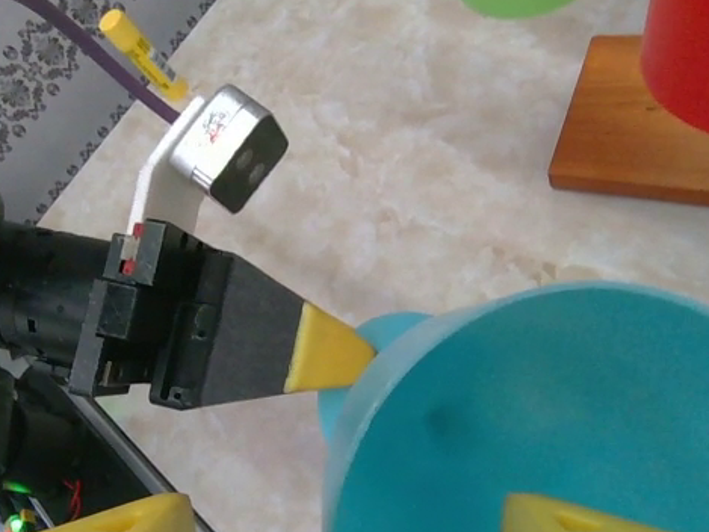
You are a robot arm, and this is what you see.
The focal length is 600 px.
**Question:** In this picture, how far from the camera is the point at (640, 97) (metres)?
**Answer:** 0.406

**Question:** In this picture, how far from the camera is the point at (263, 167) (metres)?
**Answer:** 0.264

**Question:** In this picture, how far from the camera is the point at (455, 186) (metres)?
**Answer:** 0.456

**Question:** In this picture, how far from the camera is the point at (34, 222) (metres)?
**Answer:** 0.715

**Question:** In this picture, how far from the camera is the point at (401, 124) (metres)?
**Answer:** 0.503

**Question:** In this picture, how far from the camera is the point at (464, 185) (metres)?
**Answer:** 0.454

